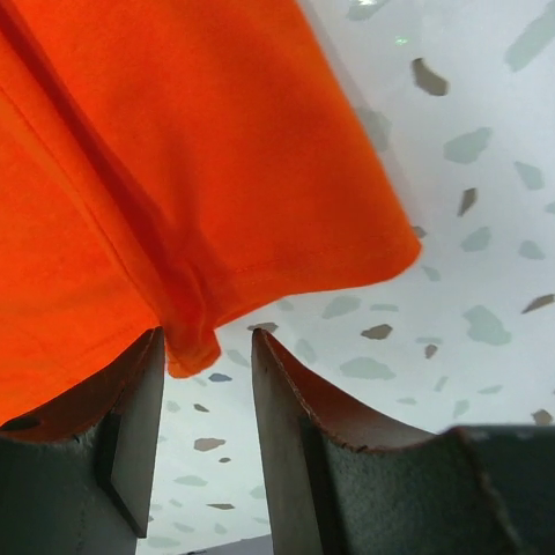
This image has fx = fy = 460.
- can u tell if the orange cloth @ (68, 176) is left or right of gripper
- Left
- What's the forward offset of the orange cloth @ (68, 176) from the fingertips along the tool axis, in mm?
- Approximately 49 millimetres
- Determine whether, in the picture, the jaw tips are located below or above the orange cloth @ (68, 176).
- Below
